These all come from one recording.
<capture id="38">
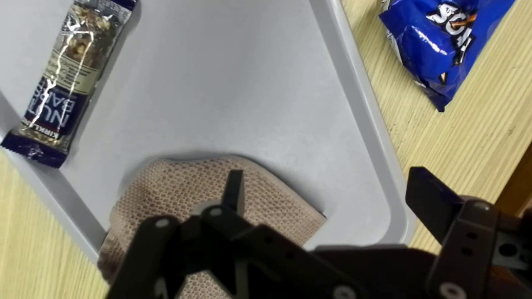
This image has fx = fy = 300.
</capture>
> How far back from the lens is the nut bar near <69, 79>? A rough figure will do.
0.24 m.
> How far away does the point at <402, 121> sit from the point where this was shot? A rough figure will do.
0.29 m.
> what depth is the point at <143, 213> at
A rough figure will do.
0.26 m.
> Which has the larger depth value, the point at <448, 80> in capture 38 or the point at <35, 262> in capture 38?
The point at <35, 262> in capture 38.
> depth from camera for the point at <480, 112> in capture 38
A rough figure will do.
0.30 m.
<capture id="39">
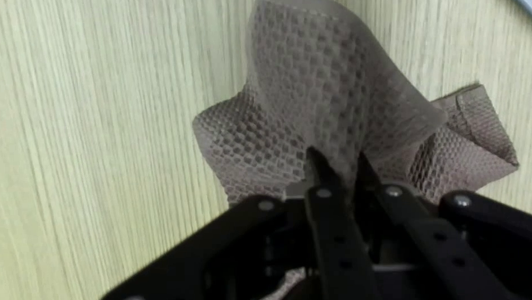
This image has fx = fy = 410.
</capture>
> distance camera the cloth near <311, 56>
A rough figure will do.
0.15 m.
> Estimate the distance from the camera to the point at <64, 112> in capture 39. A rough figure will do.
0.32 m.
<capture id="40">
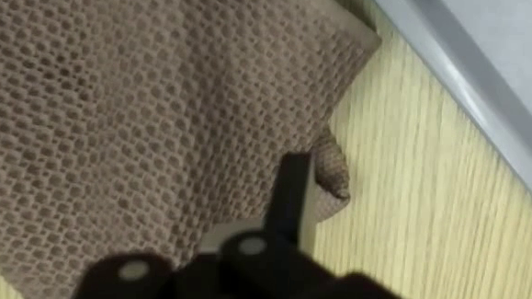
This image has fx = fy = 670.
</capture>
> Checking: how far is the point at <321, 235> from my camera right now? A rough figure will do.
0.31 m.
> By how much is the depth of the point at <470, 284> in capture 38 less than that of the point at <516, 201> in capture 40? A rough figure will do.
0.22 m.
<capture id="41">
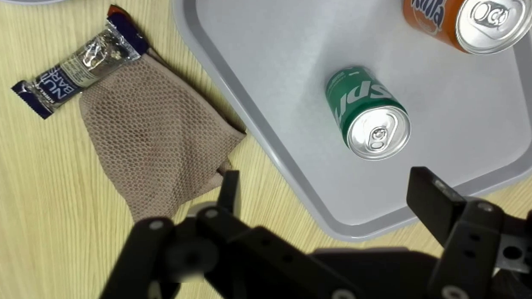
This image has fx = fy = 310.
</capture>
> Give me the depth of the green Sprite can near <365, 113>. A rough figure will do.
0.25 m.
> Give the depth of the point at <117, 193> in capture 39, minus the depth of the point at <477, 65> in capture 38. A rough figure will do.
0.05 m.
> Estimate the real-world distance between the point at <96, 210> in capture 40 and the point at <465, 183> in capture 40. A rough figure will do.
0.15 m.
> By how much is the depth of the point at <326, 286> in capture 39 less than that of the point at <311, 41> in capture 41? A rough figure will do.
0.24 m.
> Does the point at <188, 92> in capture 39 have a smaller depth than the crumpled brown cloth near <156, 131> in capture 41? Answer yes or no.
Yes.
